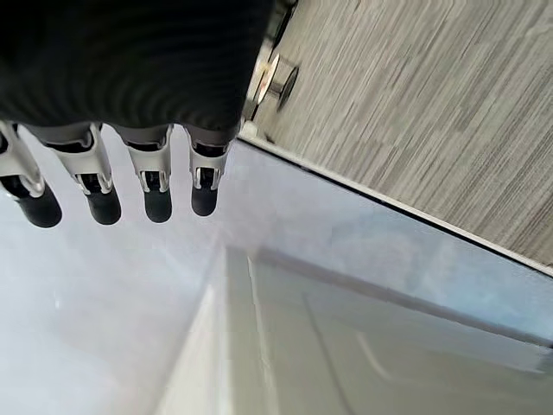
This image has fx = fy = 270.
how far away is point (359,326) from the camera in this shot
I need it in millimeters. 173 millimeters.
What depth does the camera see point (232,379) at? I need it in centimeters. 13.2 centimeters.
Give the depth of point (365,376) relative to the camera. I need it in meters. 0.124 meters.
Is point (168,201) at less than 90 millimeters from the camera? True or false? False.
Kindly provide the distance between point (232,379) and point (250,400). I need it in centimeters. 1.2 centimeters.
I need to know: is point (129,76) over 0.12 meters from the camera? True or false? False.
